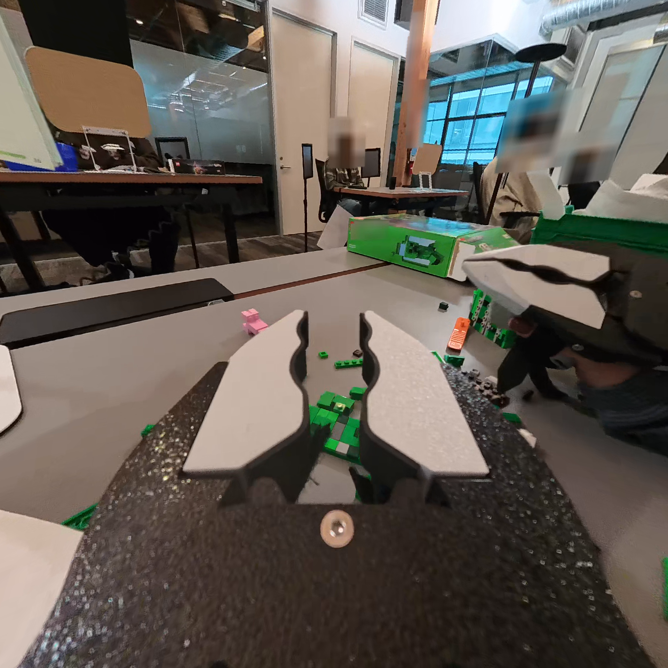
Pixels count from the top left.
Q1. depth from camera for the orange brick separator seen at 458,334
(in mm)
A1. That's 336 mm.

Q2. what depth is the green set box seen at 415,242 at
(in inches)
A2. The camera is 21.7 in from the green set box seen at 415,242.

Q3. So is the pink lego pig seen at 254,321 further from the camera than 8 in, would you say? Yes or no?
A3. yes

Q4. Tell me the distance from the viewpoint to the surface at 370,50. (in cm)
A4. Estimated at 393.1 cm.

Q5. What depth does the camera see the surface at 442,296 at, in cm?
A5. It's about 45.6 cm away.

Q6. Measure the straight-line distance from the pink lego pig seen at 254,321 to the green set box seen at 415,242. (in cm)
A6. approx 37.8 cm

